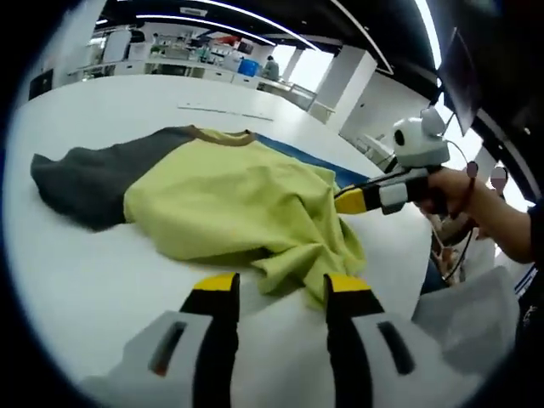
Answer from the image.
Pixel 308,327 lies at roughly 11.6 centimeters from the camera.
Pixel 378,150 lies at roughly 196.0 centimeters from the camera.
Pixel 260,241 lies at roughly 14.0 centimeters from the camera.
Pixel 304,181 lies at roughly 20.9 centimeters from the camera.
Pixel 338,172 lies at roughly 37.0 centimeters from the camera.
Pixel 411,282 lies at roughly 20.9 centimeters from the camera.
